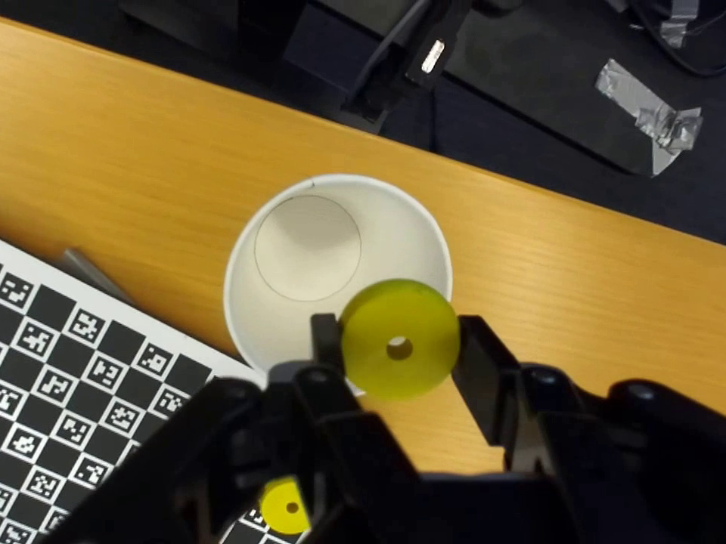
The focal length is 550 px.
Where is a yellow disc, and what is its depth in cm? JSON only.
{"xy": [398, 319], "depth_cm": 16.1}
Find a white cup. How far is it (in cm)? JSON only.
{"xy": [344, 235], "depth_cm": 31.1}
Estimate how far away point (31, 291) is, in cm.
28.9
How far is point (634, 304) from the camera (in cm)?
34.4
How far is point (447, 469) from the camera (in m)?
0.357
